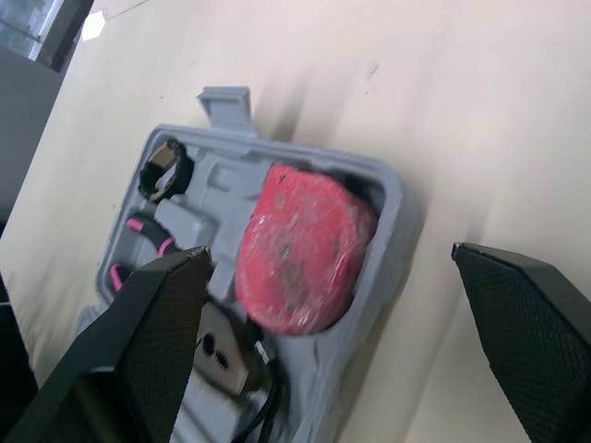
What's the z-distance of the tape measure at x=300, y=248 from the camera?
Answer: approximately 5.1 in
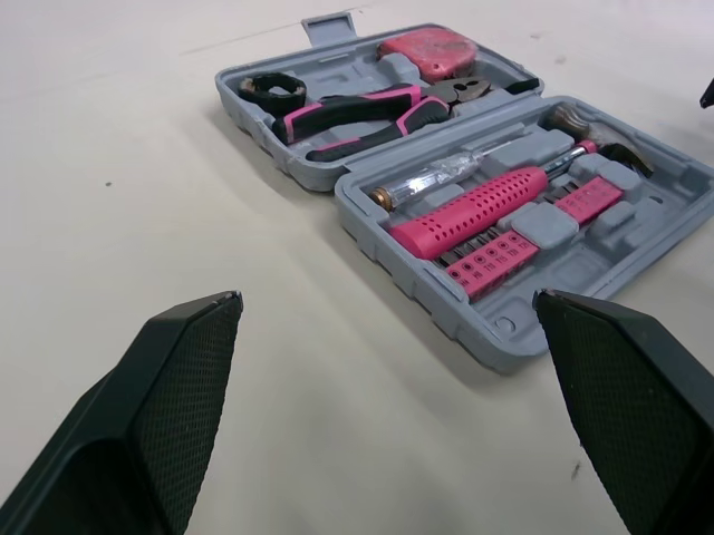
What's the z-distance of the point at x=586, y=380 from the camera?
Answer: approximately 3.2 in
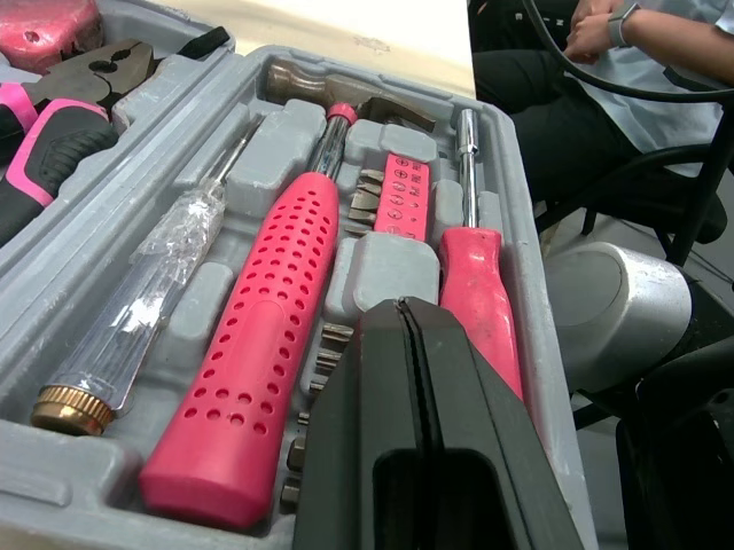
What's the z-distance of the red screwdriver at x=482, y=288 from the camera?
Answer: approximately 4.6 in
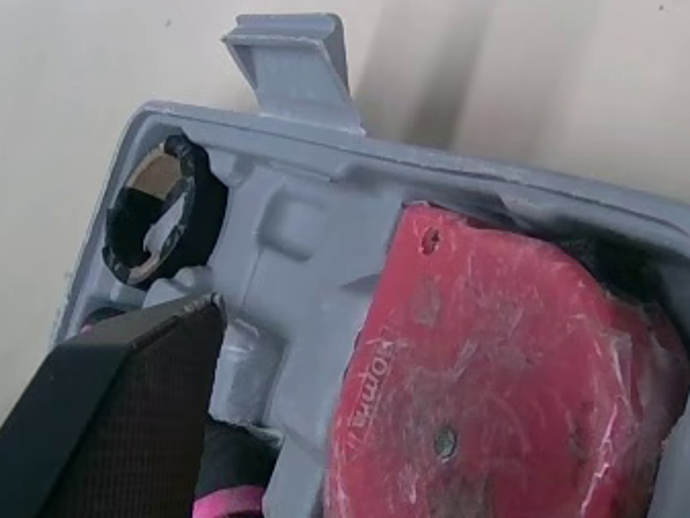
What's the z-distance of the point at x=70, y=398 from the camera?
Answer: approximately 2.8 in
